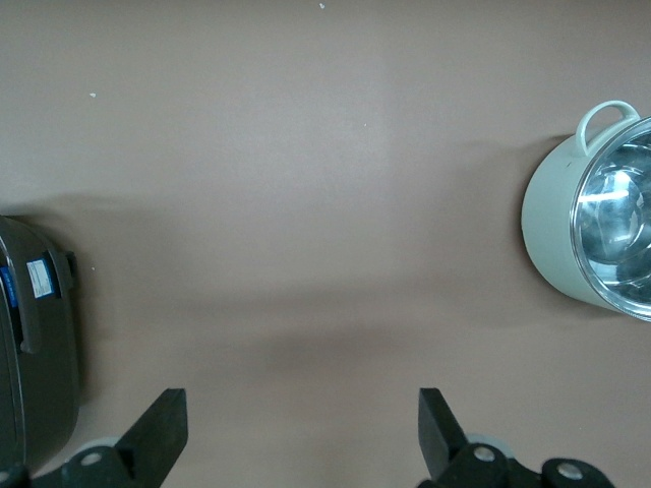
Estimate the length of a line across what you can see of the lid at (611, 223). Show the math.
True size ≈ 18.4 cm
Endpoints: (611, 139), (611, 304)
Size in pixels = 304 − 139 = 165 px
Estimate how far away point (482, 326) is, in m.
0.583
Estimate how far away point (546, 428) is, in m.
0.602
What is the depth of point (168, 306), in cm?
57.3
